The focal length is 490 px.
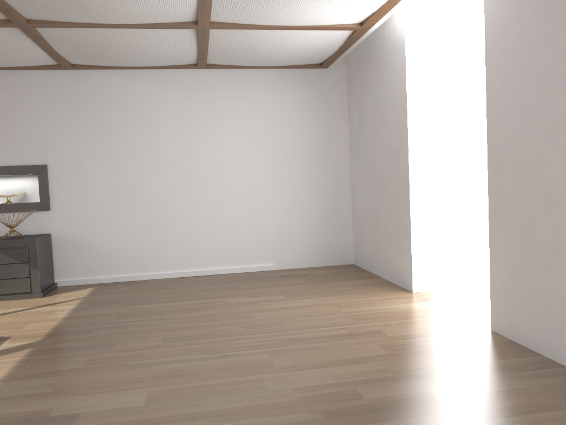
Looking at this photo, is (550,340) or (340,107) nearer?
(550,340)

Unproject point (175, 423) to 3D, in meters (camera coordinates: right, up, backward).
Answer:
(-0.48, -0.93, -2.17)

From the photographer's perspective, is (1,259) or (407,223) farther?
(1,259)

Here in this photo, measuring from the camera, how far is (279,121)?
5880 mm

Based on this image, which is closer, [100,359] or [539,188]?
[539,188]

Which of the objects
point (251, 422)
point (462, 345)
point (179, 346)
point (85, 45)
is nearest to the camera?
point (251, 422)

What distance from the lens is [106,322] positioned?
3.91m

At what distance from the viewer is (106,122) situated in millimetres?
5535

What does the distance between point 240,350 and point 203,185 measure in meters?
2.98

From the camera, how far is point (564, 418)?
206 centimetres

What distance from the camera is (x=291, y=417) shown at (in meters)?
2.18

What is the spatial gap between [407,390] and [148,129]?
14.0 feet

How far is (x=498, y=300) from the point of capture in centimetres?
318

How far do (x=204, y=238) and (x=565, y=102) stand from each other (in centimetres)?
414

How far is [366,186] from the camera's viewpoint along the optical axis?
18.1 feet

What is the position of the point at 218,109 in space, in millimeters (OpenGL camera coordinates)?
(-755, 1202, -5745)

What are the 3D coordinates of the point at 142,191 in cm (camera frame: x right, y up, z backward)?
(-162, 24, -564)

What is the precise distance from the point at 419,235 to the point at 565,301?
189 centimetres

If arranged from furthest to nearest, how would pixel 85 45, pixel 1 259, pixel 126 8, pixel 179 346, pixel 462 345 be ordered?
1. pixel 1 259
2. pixel 85 45
3. pixel 126 8
4. pixel 179 346
5. pixel 462 345

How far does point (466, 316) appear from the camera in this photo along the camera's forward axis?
361cm

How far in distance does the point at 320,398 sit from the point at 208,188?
376 cm

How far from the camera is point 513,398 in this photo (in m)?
2.26

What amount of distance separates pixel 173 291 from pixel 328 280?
1.61 metres
